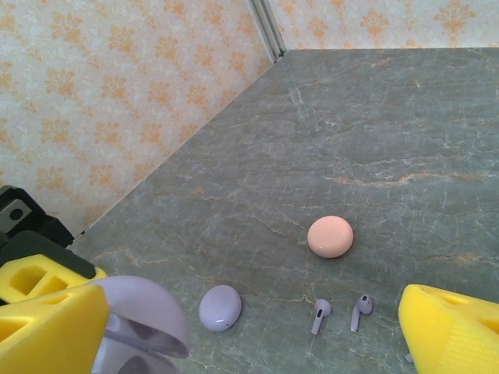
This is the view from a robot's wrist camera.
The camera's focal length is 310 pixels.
Centring the pink disc at (x=330, y=235) horizontally in the photo means moving it to the left.
If the robot picked up the lilac disc at (x=221, y=307), it would carry it to the pink disc at (x=330, y=235) by moving it to the right in the frame.
Toward the pink disc at (x=330, y=235), the lilac disc at (x=221, y=307) must move in the image in this vertical direction: up.
